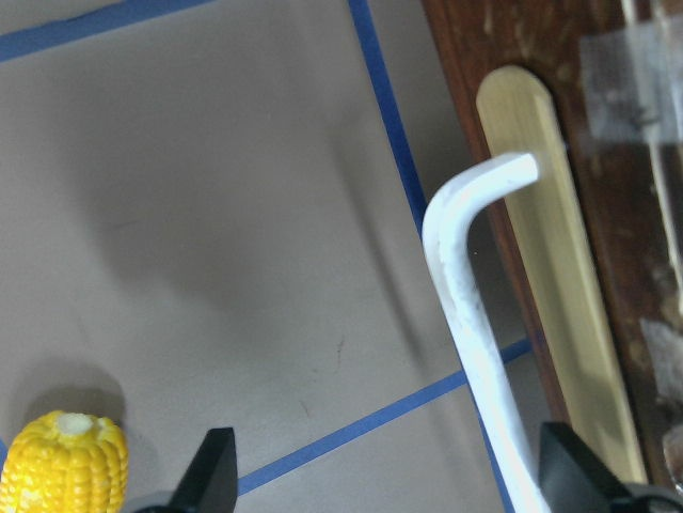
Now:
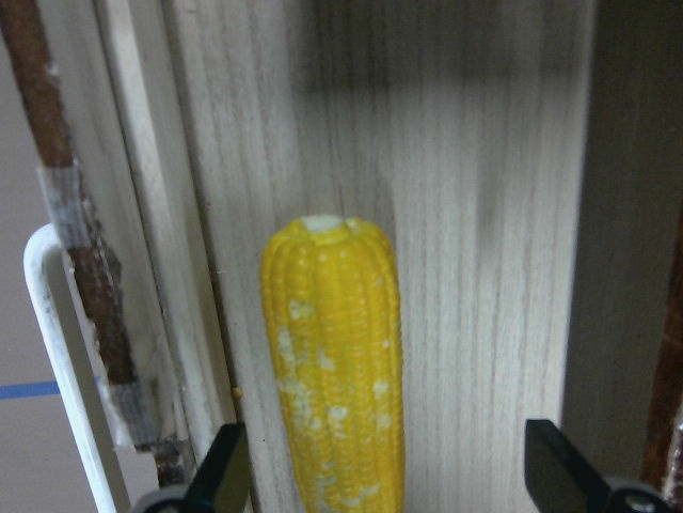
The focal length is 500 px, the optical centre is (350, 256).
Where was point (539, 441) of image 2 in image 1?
on the gripper
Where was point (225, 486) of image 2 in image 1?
on the gripper
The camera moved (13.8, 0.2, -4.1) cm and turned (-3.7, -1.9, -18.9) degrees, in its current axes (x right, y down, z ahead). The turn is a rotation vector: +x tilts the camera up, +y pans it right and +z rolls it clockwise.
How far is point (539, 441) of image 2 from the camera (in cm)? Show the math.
In image 1: it moves with the camera, so can't triangulate
Depth by eye ~ 13.5 cm
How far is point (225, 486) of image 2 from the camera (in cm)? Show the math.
In image 1: it moves with the camera, so can't triangulate
Depth by eye ~ 11.8 cm
